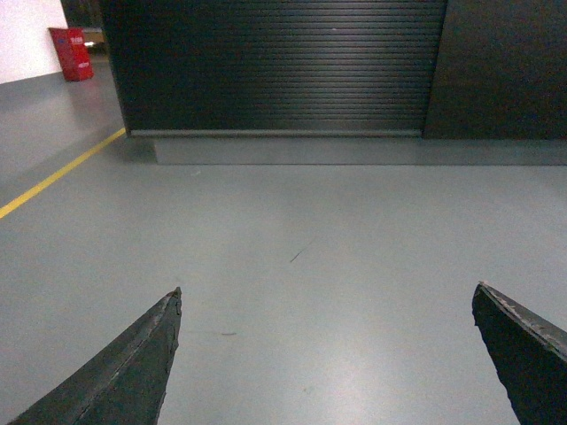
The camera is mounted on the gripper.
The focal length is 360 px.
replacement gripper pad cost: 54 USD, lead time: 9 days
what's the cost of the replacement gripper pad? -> The replacement gripper pad costs 54 USD.
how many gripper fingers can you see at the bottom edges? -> two
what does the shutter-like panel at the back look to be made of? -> dark metal slats, by the look of it
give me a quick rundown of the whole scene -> A smooth, pale grey floor takes up most of the view, with a few small dark scuffs on it and nothing between the dark gripper fingers. At the back there's a black structure with a ribbed, shutter-like middle section above a grey base. Off to the left there's a yellow line on the floor and a red object in the far corner.
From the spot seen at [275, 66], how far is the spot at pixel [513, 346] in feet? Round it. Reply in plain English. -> It's about 5 ft.
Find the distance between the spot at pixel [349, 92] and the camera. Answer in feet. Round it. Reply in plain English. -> 5 ft or so.
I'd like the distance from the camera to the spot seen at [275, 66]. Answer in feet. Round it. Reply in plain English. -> Approximately 5 ft.
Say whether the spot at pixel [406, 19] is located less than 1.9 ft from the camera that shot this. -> No.
